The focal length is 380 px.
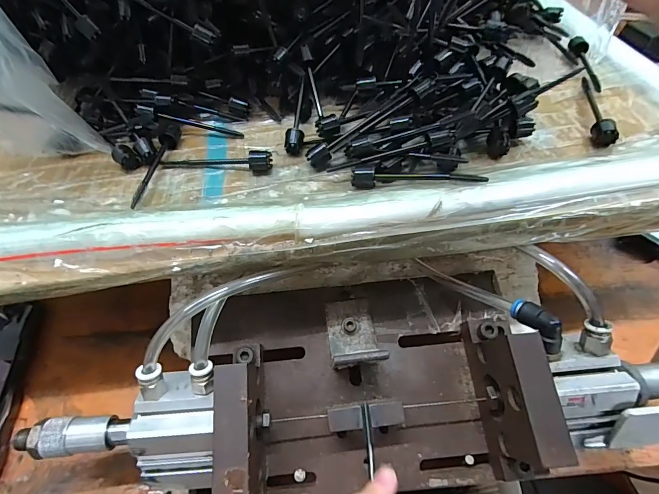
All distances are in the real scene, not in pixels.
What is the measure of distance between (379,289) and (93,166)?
24.9 centimetres

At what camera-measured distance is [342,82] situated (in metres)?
0.33

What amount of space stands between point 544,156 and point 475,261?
9.8 centimetres

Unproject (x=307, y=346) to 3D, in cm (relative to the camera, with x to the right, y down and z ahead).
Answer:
(-1.8, 7.7, 29.2)

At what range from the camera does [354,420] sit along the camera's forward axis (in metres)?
0.25

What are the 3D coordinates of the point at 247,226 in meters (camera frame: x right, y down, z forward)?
(-0.051, -0.013, 0.231)

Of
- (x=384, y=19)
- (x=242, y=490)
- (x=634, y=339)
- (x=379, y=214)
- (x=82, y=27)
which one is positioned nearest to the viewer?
(x=242, y=490)

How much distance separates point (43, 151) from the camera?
29.0 centimetres

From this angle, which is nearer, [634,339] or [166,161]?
[166,161]

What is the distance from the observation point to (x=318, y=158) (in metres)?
0.28

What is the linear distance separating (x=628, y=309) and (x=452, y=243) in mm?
235

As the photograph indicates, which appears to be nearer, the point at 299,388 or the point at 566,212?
the point at 566,212

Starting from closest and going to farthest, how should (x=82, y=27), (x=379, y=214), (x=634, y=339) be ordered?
(x=379, y=214) → (x=82, y=27) → (x=634, y=339)

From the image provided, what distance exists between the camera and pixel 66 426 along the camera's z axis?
23.4cm

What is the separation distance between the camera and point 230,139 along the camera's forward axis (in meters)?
0.31

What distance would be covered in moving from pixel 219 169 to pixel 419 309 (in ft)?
0.63

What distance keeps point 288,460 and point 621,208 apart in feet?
0.91

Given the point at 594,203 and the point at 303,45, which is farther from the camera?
the point at 303,45

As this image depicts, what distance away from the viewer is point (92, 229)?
22.9cm

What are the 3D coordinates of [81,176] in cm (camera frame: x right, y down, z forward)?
(-19.3, -5.5, 28.4)

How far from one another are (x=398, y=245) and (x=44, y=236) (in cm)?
22.7

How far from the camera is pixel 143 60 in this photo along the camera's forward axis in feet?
1.08

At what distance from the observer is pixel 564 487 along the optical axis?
855 mm
